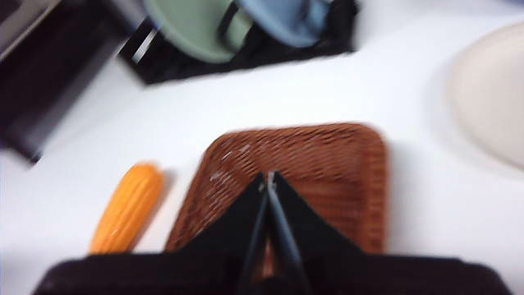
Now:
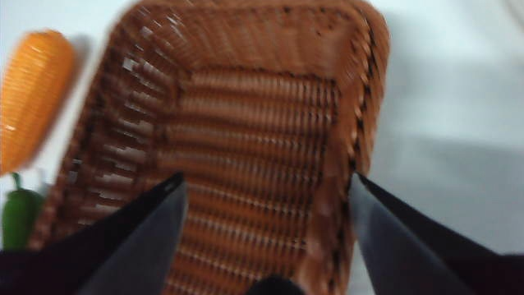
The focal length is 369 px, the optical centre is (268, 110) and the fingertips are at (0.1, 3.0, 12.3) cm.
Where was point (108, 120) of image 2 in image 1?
[199, 215]
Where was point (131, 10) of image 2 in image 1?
[219, 140]
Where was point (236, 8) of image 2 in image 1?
[287, 135]
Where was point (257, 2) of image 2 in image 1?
[302, 129]
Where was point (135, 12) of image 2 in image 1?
[222, 141]
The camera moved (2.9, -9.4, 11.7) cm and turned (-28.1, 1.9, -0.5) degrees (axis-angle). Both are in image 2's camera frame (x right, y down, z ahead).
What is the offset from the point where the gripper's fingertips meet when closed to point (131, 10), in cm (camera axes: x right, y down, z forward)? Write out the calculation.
Match in image 1: (219, 140)
Lens distortion: small
Corrected for the turn = (219, 140) rotated by (28.1, -1.9, 0.5) degrees = (202, -51)
Shift in x = 202 - 131 = 71 px
Pixels from centre = 202 - 268 = -66 px
Depth = (focal length × move right - pixels from centre × move ahead) / shift = (369 × 2.9 - (-66) × 11.7) / 71 = (1070.1 - (-772.2)) / 71 = 1842.3 / 71 = 25.9 cm
Right of the camera = (x - centre x) × depth / focal length = (131 - 268) × 25.9 / 369 = -9.6 cm
Down from the camera = (y - centre y) × depth / focal length = (10 - 110) × 25.9 / 369 = -7.0 cm
From the fingertips = (right, down, depth) - fingertips = (-9.6, -7.0, 25.9) - (0.1, 3.0, 12.3) = (-9.7, -10.0, 13.6) cm
If I closed now, would that point be between the fingertips? no
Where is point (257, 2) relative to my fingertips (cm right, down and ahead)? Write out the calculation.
Match in image 1: (302, 129)
Lens distortion: small
Corrected for the turn = (302, 129) rotated by (28.1, -1.9, 0.5) degrees = (293, -63)
Shift in y = -63 - 2 = -65 px
Pixels from centre = -63 - 110 = -173 px
Depth = (focal length × move down - pixels from centre × move ahead) / shift = (369 × (-9.4) - (-173) × 11.7) / (-65) = (-3468.6 - (-2024.1)) / (-65) = -1444.5 / (-65) = 22.2 cm
Right of the camera = (x - centre x) × depth / focal length = (257 - 268) × 22.2 / 369 = -0.7 cm
Down from the camera = (y - centre y) × depth / focal length = (2 - 110) × 22.2 / 369 = -6.5 cm
From the fingertips = (right, down, depth) - fingertips = (-0.7, -6.5, 22.2) - (0.1, 3.0, 12.3) = (-0.8, -9.5, 9.9) cm
If I closed now, would that point be between the fingertips? no
